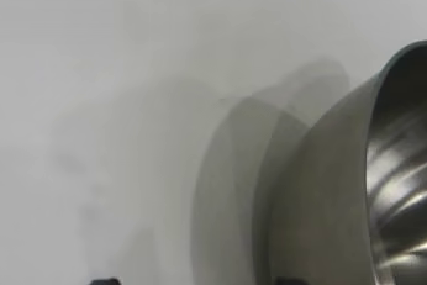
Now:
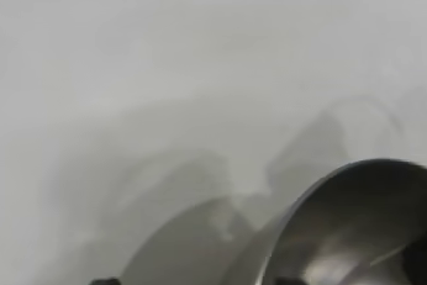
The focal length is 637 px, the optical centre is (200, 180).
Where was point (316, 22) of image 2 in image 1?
[281, 32]
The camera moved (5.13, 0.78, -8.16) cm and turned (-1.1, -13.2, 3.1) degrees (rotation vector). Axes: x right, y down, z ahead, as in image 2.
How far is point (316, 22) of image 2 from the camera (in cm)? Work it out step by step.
In image 1: (281, 32)
Lens distortion: small
Without the rotation = (281, 32) rotated by (1.1, 13.2, -3.1) degrees = (429, 2)
Disparity in x = 429 − 316 = 113 px
Pixels from centre = 429 − 200 = 229 px
Depth = (focal length × move right − pixels from centre × move ahead) ÷ disparity = (637 × 5.13 − 229 × (-8.16)) ÷ 113 = (3267.81 − (-1868.64)) ÷ 113 = 5136.45 ÷ 113 = 45.5 cm
